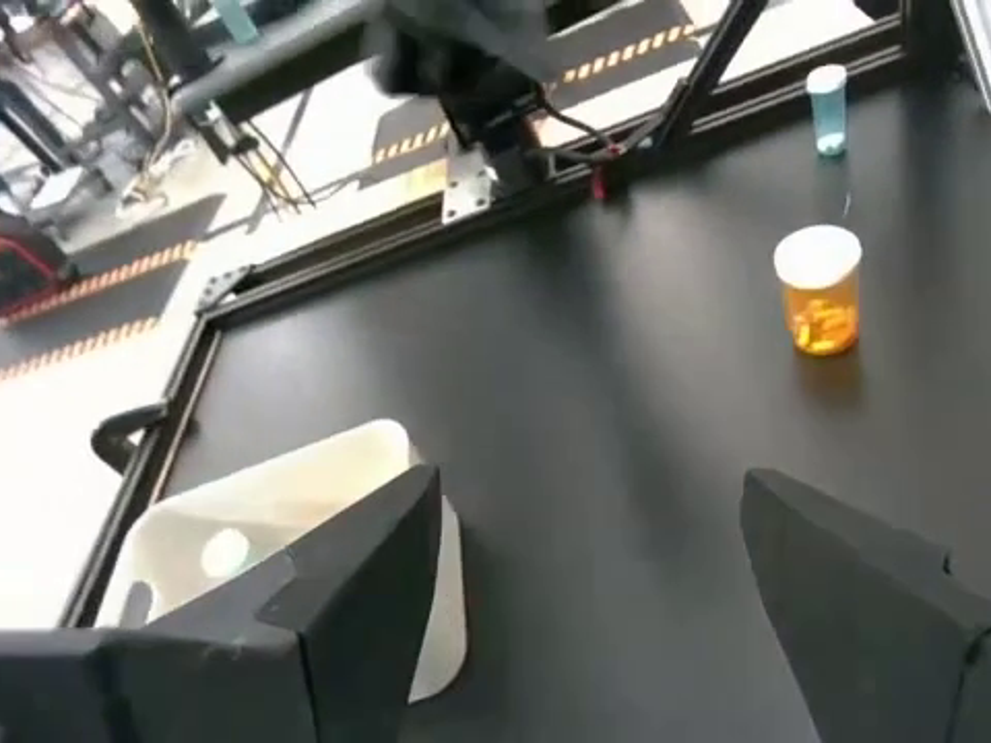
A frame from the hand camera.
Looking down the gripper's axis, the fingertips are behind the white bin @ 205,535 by 10.7 in.
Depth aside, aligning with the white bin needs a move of 8.8 in left and 7.4 in down.
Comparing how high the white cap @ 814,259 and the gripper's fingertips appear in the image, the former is higher.
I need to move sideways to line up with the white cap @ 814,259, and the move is 5.8 in right.
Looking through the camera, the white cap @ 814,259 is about 14.7 in away.
